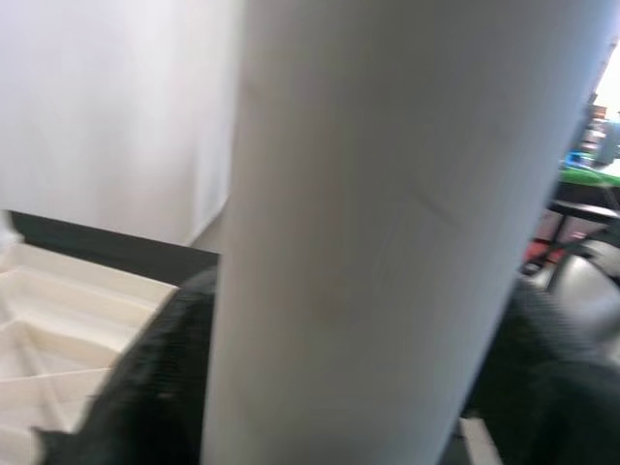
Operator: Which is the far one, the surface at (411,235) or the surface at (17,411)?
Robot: The surface at (17,411)
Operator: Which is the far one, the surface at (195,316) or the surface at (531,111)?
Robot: The surface at (195,316)
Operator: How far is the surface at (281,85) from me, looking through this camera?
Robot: 4.7 centimeters
